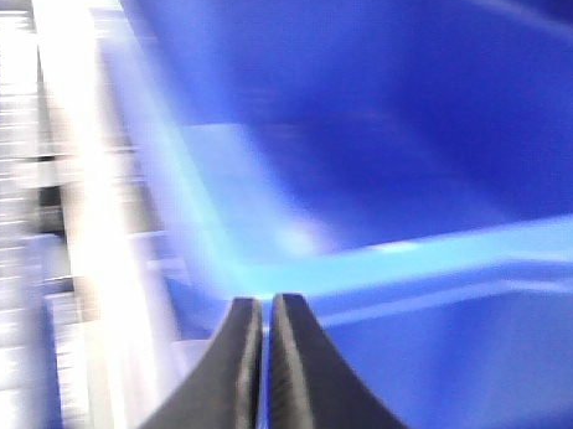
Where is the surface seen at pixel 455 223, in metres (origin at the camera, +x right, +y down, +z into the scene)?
(0.150, 0.008, 0.550)

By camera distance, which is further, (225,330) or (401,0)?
(401,0)

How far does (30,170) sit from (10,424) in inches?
10.97

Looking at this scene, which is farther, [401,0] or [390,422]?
[401,0]

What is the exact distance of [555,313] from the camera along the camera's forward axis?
0.840 ft

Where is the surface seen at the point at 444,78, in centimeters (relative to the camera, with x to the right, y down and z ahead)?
(16.4, -14.1, 63.7)

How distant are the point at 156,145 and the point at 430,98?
43.8cm

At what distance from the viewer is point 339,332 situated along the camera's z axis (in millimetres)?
215

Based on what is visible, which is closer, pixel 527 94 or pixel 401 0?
pixel 527 94

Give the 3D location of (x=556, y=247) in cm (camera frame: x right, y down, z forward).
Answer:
(10.3, 1.2, 24.0)

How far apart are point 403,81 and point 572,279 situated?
48.9 cm

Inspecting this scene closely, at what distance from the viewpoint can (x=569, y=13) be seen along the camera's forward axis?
0.662 m

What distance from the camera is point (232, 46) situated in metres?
0.625

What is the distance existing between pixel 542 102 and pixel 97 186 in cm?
37.9

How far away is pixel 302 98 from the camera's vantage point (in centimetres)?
68.1

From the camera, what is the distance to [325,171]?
624 millimetres

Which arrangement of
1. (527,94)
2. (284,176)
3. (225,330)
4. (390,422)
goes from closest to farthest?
(390,422) < (225,330) < (527,94) < (284,176)

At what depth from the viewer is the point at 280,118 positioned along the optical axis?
2.249 ft

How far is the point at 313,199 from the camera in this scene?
57.6 cm

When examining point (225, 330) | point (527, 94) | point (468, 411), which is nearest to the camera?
point (225, 330)

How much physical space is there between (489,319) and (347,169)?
40.0 cm

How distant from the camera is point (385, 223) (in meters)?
0.545

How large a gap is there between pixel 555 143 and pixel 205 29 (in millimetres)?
341
